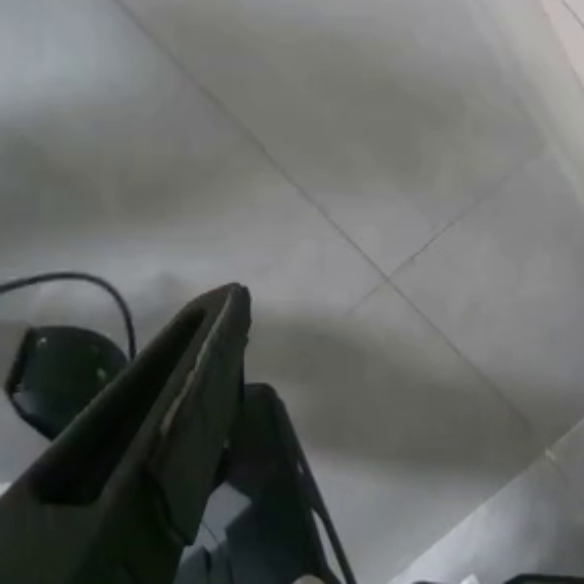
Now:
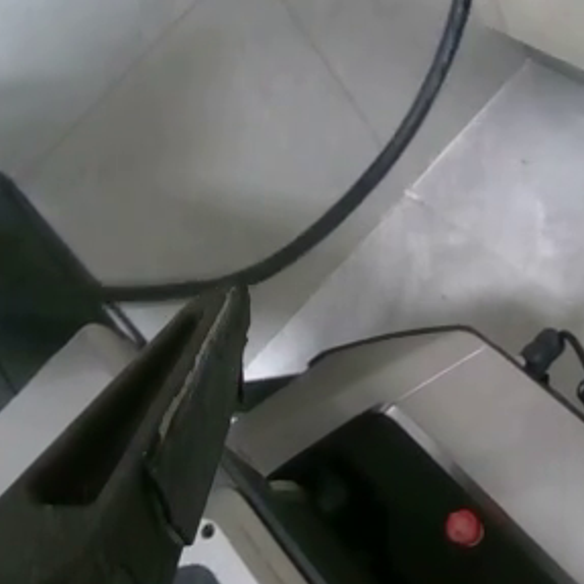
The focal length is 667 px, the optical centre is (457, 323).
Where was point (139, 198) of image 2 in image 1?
[319, 426]
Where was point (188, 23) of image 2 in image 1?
[371, 300]
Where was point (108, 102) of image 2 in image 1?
[299, 358]
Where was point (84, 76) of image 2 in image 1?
[280, 339]
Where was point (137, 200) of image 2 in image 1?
[317, 427]
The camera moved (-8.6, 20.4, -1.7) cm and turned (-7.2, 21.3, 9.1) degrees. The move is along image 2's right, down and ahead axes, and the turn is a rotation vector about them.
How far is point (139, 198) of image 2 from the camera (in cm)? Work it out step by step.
In image 1: (319, 426)
Lens distortion: small
With the camera's turn undone = (319, 426) rotated by (7.2, -21.3, -9.1) degrees = (45, 395)
Parallax in y = 395 - 198 = 197 px
Pixels from centre = 395 - 323 = 72 px
Depth = (focal length * move down - pixels from centre * move ahead) / parallax = (667 * 20.4 - 72 * (-1.7)) / 197 = (13606.8 - (-122.4)) / 197 = 13729.2 / 197 = 69.7 cm
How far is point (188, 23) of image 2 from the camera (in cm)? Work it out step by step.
In image 1: (371, 300)
Lens distortion: small
With the camera's turn undone = (371, 300) rotated by (7.2, -21.3, -9.1) degrees = (80, 244)
Parallax in y = 244 - 23 = 221 px
Pixels from centre = 244 - 323 = -79 px
Depth = (focal length * move down - pixels from centre * move ahead) / parallax = (667 * 20.4 - (-79) * (-1.7)) / 221 = (13606.8 - 134.3) / 221 = 13472.5 / 221 = 61.0 cm
